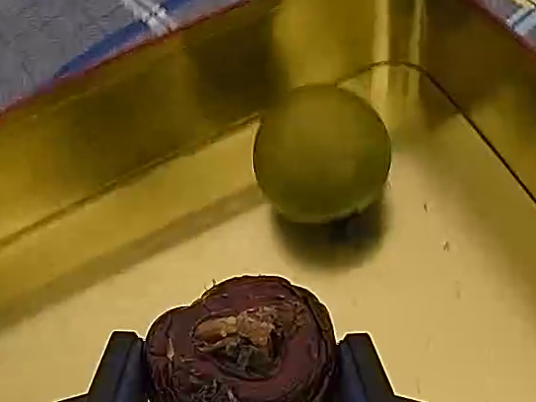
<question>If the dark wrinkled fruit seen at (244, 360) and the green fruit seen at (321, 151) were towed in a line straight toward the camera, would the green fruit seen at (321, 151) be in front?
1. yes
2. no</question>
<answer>2. no</answer>
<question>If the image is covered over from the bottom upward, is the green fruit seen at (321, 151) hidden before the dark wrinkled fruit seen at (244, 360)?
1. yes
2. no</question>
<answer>2. no</answer>
